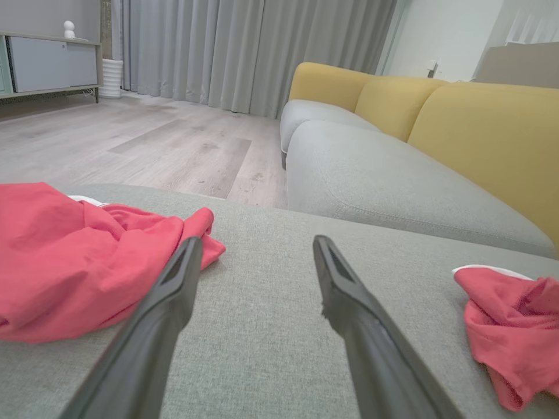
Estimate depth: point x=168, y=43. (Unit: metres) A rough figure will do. 3.3 m
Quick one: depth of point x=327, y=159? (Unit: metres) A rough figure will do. 0.9 m
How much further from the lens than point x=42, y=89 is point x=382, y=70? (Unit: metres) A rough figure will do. 1.4 m
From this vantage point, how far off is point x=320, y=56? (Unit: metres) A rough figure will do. 3.4 m
